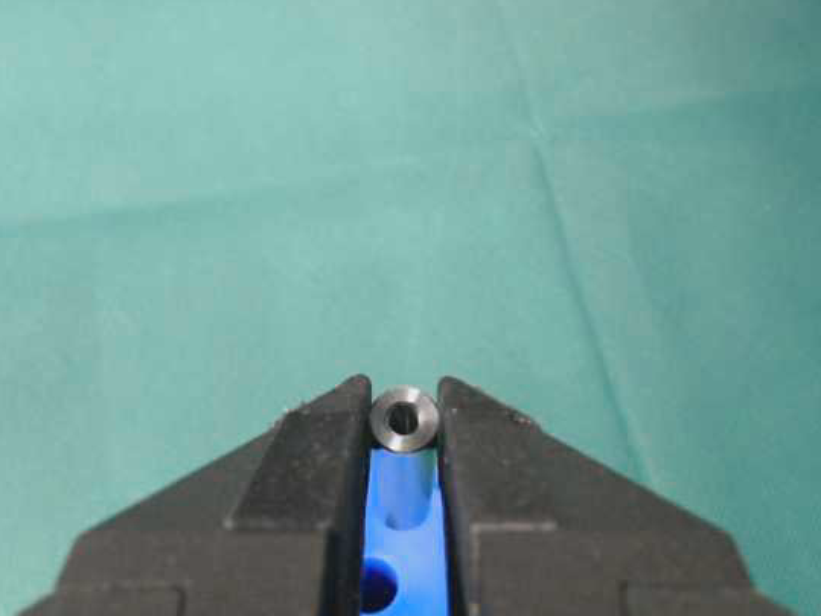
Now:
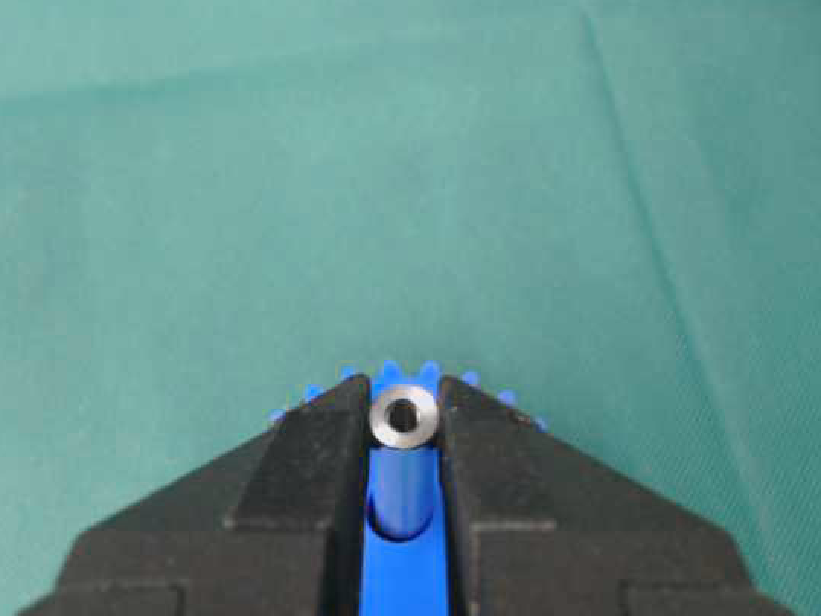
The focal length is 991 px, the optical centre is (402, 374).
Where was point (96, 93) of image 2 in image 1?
[108, 217]
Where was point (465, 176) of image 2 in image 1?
[432, 289]
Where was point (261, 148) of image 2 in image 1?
[253, 266]
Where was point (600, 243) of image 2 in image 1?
[550, 348]
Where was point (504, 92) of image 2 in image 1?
[466, 215]
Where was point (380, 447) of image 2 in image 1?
moved
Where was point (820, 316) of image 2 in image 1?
[740, 411]
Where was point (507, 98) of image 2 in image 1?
[469, 220]
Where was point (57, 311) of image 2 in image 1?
[72, 411]
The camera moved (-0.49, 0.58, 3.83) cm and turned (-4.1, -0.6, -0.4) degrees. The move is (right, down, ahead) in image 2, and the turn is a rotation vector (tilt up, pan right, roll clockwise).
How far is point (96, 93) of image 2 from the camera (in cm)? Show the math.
In image 1: (108, 217)
Lens distortion: small
With the camera's turn undone = (108, 217) rotated by (4.1, 0.6, 0.4) degrees = (117, 142)
Disparity in y = 142 − 93 = 49 px
Pixels from centre = 142 − 374 = -232 px
Depth = (focal length × move down − pixels from centre × move ahead) / disparity = (991 × 0.58 − (-232) × 3.83) / 49 = (574.78 − (-888.56)) / 49 = 1463.34 / 49 = 29.9 cm
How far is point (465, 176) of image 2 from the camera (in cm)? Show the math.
In image 1: (432, 289)
Lens distortion: small
With the camera's turn undone = (432, 289) rotated by (4.1, 0.6, 0.4) degrees = (444, 217)
Disparity in y = 217 − 176 = 41 px
Pixels from centre = 217 − 374 = -157 px
Depth = (focal length × move down − pixels from centre × move ahead) / disparity = (991 × 0.58 − (-157) × 3.83) / 41 = (574.78 − (-601.31)) / 41 = 1176.09 / 41 = 28.7 cm
